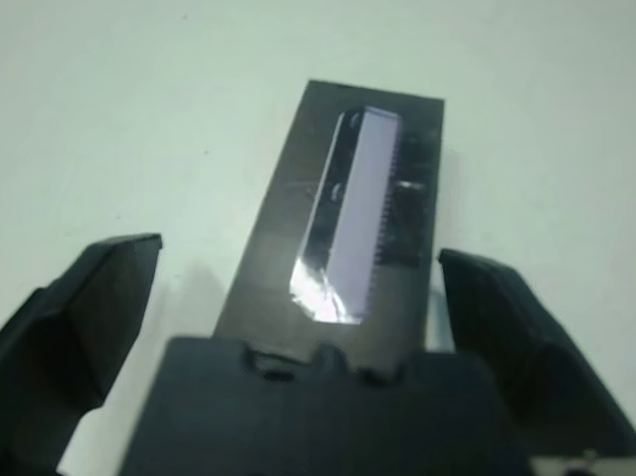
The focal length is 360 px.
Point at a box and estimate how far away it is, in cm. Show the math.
Pixel: (336, 264)
Opposite edges: (260, 213), (431, 239)
Apparent span = √((431 - 260)² + (239 - 213)²) = 173 px
Real span ≈ 5.1 cm
Distance = focal length · real span / apparent span = 360 · 5.1 / 173 = 10.6 cm
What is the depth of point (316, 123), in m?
0.126
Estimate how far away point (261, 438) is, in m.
0.045
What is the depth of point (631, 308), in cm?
12.1
